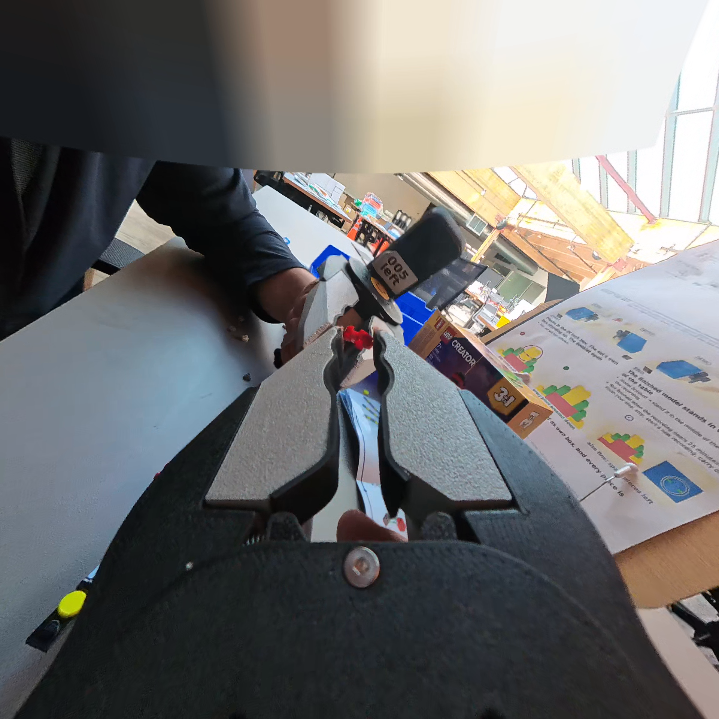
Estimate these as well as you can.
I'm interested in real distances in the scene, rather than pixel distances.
How far is it from the point at [23, 397] over to the point at [651, 319]? Reply in plain English. Answer: They're about 0.601 m apart.
What depth does the camera see the point at [23, 397] at? Reply in plain English. Answer: It's 0.182 m away.
Find the real distance, not the image one, between the point at [320, 424] and the point at [697, 63]. Reply in plain English. Answer: roughly 7.591 m
What is the distance between the camera and the point at [34, 475]? Reply in plain English. Answer: Somewhere near 0.156 m.
